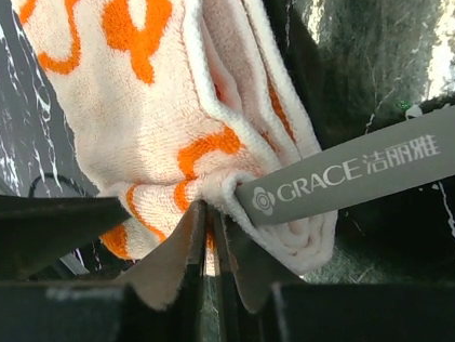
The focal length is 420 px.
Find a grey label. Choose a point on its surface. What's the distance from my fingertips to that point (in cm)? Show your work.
Where the fingertips would meet: at (210, 212), depth ≈ 14.9 cm
Grey label: at (442, 144), depth ≈ 8.9 cm
Ahead = object depth - fingertip depth = 8.9 - 14.9 = -6.0 cm
Right of the fingertips ≈ 5.0 cm
Down from the fingertips ≈ -2.2 cm
Total distance = √(ahead² + right² + down²) = √((-6.0)² + 5.0² + (-2.2)²) = 8.1 cm
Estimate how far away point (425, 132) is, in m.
0.090
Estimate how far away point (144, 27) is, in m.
0.138
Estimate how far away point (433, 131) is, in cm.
8.9
